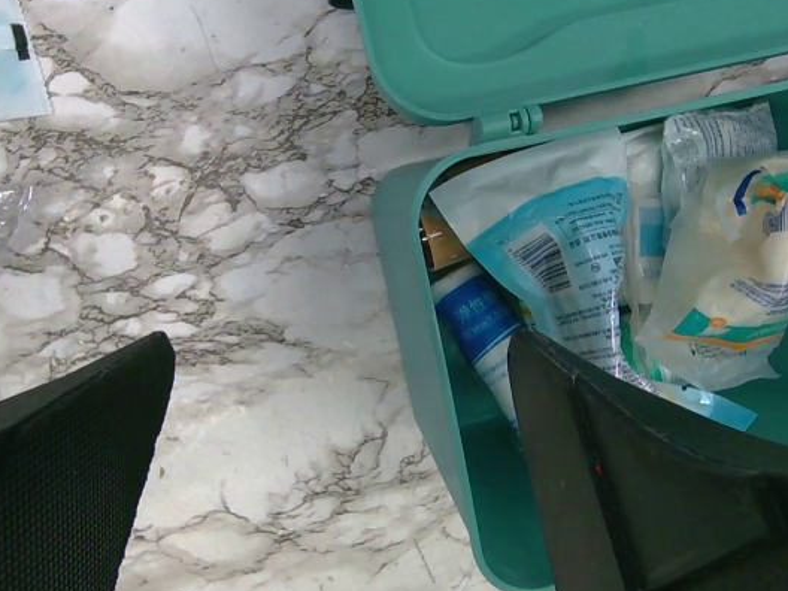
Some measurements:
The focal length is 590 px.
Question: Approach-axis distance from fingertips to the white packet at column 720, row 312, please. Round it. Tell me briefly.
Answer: 5 centimeters ahead.

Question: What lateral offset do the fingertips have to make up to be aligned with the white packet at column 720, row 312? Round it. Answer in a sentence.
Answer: That's 14 centimeters right.

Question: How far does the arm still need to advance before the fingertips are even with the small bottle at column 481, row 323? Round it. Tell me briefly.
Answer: 8 centimeters along the approach axis.

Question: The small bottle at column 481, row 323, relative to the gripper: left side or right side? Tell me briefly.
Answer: Easy: right.

